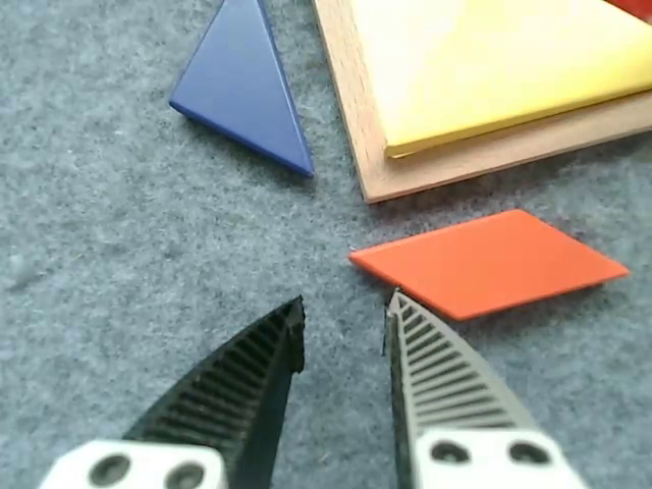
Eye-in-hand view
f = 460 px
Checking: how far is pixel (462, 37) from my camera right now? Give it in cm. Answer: 13 cm
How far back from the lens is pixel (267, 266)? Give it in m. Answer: 0.14 m
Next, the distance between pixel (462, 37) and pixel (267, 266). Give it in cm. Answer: 9 cm
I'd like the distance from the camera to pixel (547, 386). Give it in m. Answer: 0.13 m
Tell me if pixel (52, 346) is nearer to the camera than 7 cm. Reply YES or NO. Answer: NO
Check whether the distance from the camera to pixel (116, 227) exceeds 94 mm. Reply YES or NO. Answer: YES
